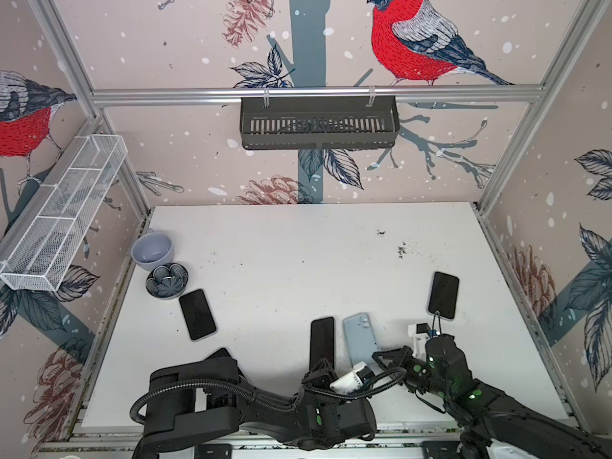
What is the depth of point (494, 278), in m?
1.067
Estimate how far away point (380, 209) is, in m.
1.234
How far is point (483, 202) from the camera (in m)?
1.261
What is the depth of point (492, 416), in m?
0.594
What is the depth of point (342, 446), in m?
0.776
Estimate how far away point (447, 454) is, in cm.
75.0
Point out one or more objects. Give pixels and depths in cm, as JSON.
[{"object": "black phone", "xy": [200, 323], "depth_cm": 95.8}, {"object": "black phone right side", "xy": [446, 290], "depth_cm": 103.5}]
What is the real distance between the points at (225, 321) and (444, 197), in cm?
86.2
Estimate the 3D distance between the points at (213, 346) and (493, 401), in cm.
63.7
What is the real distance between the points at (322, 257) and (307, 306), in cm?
18.4
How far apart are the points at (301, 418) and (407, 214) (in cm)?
84.6
